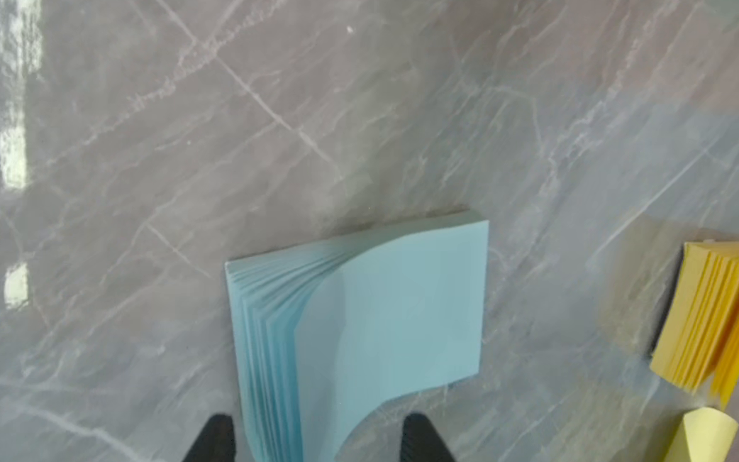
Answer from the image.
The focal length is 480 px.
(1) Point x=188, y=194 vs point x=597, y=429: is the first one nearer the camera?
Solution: yes
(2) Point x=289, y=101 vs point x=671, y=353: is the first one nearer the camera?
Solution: yes
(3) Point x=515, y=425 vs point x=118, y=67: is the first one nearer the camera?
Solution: no
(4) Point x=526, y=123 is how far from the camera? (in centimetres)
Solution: 14.9 centimeters
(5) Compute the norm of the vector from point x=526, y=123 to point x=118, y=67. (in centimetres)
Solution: 11.6 centimeters
